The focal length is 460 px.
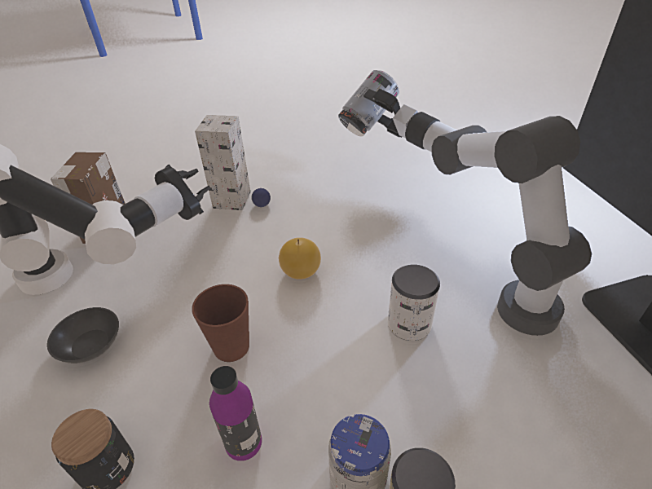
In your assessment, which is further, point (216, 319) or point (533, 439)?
point (216, 319)

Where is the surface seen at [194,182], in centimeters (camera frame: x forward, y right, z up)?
(112.0, -31.9, 14.9)

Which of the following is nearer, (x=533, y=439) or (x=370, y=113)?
(x=533, y=439)

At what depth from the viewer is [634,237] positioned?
934 mm

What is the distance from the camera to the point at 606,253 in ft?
2.961

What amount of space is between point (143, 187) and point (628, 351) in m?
1.038

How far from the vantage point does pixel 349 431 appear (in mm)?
547

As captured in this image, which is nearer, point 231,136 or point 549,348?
point 549,348

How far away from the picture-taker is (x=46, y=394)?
2.302 feet

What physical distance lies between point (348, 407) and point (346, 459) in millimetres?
151

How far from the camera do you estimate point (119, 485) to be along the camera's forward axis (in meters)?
0.592

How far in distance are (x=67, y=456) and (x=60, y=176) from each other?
534 mm

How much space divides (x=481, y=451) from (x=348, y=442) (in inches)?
8.15

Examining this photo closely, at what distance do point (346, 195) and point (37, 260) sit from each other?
2.059 ft

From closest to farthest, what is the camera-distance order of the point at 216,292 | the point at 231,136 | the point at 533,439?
the point at 533,439
the point at 216,292
the point at 231,136

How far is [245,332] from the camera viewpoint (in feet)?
2.330

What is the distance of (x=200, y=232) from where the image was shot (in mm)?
979

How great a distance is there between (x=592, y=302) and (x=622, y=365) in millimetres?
120

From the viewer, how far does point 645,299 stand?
2.623 feet

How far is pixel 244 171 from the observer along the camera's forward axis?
1029mm

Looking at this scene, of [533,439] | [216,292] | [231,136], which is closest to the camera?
[533,439]

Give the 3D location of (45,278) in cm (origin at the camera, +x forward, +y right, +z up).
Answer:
(83.9, -51.0, -6.1)

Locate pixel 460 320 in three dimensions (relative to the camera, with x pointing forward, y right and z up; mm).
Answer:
(787, 230, -130)
